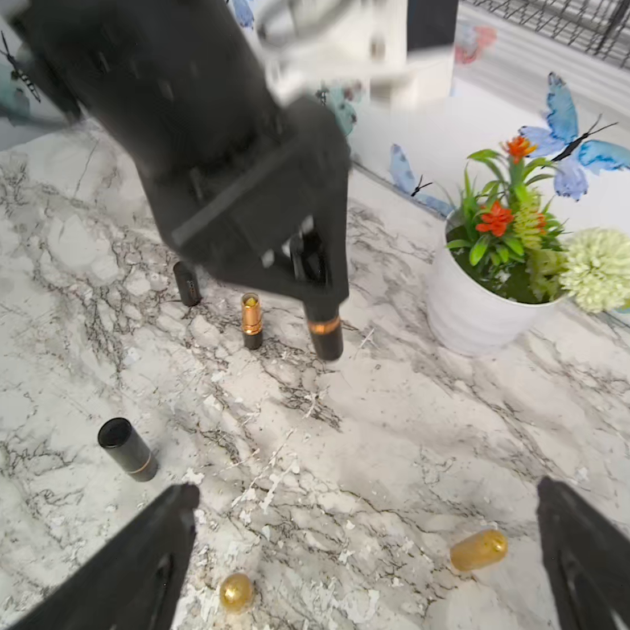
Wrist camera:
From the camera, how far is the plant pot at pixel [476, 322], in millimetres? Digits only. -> 356
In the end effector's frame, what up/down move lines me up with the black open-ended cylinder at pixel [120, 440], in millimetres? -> 100 down
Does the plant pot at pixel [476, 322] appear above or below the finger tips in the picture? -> above
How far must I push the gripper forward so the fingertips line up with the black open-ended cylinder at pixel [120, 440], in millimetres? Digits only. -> 113
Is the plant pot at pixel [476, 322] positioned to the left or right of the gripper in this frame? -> right
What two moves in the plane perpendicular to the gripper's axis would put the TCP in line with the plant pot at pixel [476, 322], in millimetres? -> 109 to the right, then 96 down
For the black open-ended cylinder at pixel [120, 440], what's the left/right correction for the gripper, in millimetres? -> 151 to the left
